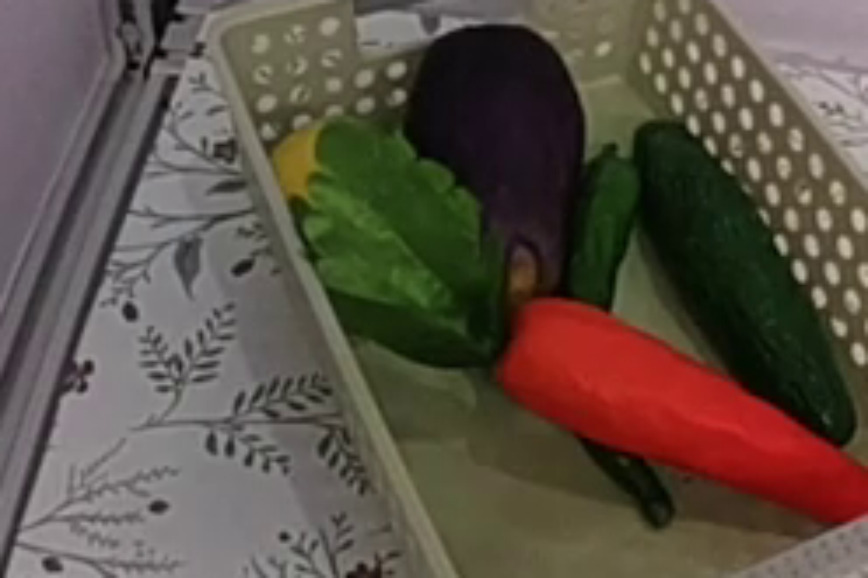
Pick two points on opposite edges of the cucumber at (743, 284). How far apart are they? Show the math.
True size: about 4.3 cm
Edges: (690, 316), (784, 261)
Size in pixels = sqrt((784 - 690)^2 + (316 - 261)^2) = 109 px
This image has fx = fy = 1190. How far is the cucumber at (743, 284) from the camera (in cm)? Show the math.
Depth = focal length * true size / size in pixels = 1190 * 4.3 / 109 = 46.9 cm
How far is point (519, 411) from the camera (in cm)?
45.2
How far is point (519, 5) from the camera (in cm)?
50.8
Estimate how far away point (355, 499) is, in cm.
42.7
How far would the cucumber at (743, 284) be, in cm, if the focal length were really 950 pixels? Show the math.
Depth = focal length * true size / size in pixels = 950 * 4.3 / 109 = 37.5 cm
